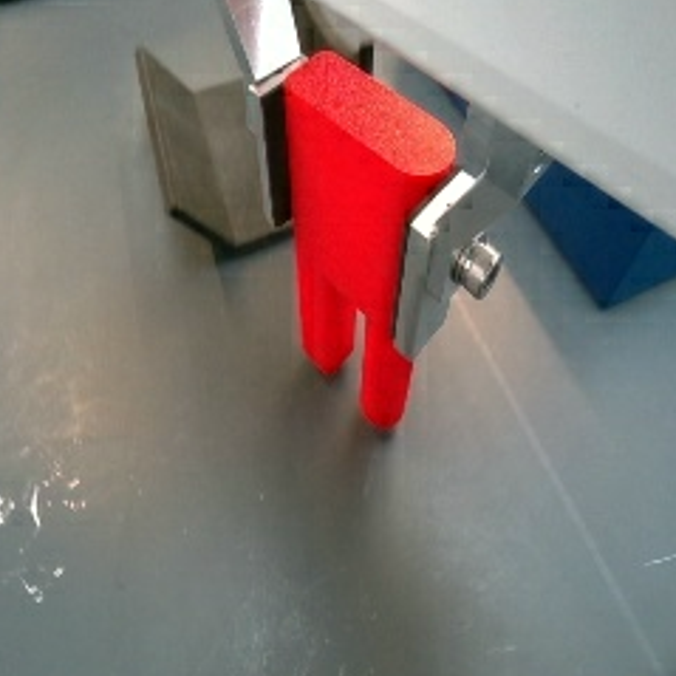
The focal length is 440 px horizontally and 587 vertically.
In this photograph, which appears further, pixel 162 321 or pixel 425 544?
pixel 162 321

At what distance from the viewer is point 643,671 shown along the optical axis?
157 millimetres

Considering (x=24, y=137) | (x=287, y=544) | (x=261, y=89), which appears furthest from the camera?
(x=24, y=137)

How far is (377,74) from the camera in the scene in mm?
325

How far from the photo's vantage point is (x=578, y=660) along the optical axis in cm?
15.9

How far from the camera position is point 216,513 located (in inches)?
7.11

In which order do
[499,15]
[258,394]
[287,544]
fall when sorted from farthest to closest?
[258,394] > [287,544] > [499,15]

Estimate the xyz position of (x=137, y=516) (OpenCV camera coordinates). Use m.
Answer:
(-0.083, 0.055, 0.179)

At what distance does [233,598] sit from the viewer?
16.6 centimetres

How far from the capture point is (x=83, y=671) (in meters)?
0.154

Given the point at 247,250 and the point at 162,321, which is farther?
the point at 247,250

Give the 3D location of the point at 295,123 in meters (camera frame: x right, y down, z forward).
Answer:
(-0.012, -0.046, 0.127)

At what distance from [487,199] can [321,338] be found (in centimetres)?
9.2

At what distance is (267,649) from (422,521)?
70mm

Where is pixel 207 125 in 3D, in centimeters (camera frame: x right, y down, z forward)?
(-8.4, -10.3, 28.5)

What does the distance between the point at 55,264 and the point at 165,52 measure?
168mm

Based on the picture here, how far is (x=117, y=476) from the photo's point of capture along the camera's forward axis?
187 mm

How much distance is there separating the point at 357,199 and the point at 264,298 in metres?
0.118

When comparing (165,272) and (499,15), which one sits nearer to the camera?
(499,15)

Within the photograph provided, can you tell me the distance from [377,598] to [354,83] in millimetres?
135

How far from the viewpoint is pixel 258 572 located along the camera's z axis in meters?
0.170

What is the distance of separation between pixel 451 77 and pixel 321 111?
0.045 meters

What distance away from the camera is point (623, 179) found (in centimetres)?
6.8
